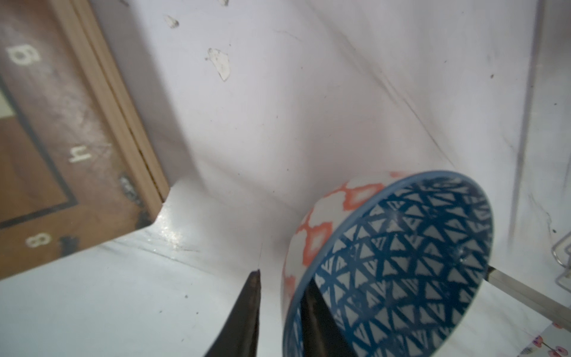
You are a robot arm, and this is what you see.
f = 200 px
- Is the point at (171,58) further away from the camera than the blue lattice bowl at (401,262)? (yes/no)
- No.
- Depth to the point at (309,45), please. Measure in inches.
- 4 inches or so.
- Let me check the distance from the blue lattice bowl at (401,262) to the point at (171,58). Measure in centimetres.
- Around 17 centimetres.
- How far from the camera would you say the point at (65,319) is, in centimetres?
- About 10 centimetres from the camera.
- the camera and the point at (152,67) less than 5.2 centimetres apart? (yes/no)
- No.
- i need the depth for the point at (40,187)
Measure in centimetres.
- The point at (40,187) sits about 6 centimetres away.
